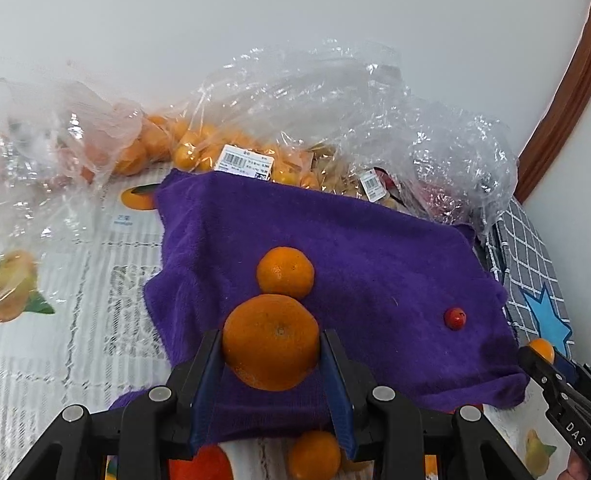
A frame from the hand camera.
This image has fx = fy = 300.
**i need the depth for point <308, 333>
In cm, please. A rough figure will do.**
11 cm

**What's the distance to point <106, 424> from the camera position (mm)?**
57 mm

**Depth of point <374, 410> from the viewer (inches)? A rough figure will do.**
3 in

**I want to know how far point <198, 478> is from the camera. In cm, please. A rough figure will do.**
12 cm

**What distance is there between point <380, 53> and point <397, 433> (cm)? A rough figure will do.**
32 cm

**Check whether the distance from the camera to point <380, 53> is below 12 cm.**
no

